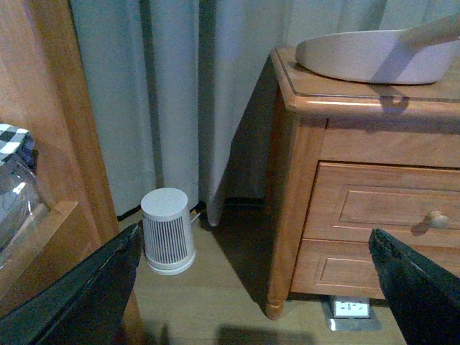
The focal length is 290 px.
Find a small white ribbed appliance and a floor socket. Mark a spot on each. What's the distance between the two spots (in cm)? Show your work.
Small white ribbed appliance: pixel (167, 230), depth ≈ 68.3 cm
Floor socket: pixel (351, 308), depth ≈ 62.5 cm
Gap in the image plane ≈ 44.8 cm
Depth gap = 68.3 - 62.5 = 5.8 cm
Total distance = √(gap in the image plane² + depth gap²) = √(44.8² + 5.8²) = 45.2 cm
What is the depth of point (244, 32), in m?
0.67
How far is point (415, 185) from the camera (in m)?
0.41
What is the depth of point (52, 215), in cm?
29.4
